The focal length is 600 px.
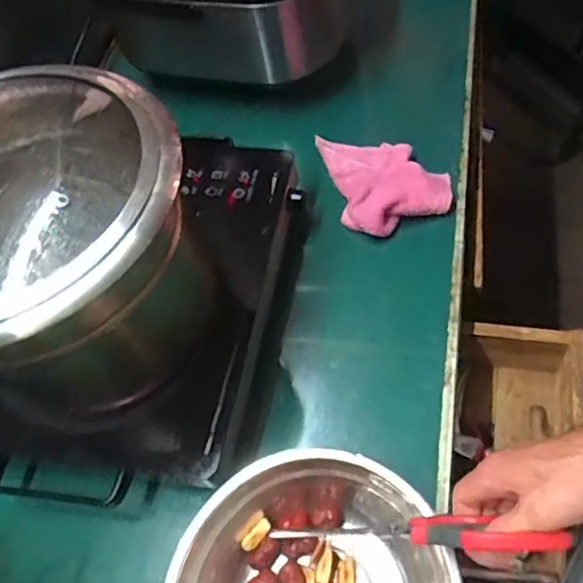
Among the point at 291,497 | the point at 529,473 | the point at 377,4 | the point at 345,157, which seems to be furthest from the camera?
the point at 377,4

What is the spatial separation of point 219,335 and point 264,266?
95 millimetres

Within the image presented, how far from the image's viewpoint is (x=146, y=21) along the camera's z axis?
81.9 centimetres

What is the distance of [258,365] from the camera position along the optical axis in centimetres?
68.4

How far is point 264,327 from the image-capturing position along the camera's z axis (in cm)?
68.2

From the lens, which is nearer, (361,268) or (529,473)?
(529,473)

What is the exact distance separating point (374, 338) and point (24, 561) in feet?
1.361

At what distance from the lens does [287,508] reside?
573 mm

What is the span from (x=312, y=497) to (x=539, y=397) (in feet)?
1.187

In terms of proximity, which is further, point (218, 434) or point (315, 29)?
point (315, 29)

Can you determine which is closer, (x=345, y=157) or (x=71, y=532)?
(x=71, y=532)

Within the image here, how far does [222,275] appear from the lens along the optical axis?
2.232 feet

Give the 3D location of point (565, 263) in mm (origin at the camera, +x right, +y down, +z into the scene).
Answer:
(905, -91, 1880)

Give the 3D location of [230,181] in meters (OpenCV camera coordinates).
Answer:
(-0.072, -0.134, 0.727)

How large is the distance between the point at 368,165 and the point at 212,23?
10.83 inches

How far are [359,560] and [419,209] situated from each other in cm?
39.8

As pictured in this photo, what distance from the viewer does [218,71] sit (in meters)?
0.865

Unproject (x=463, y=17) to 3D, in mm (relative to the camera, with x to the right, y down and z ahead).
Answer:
(298, -476, 977)

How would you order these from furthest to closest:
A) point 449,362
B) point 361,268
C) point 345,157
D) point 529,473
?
1. point 345,157
2. point 361,268
3. point 449,362
4. point 529,473

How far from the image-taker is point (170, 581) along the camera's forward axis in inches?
20.09

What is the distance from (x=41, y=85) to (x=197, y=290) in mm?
245

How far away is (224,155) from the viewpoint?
763mm

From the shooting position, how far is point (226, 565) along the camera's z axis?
1.977 ft
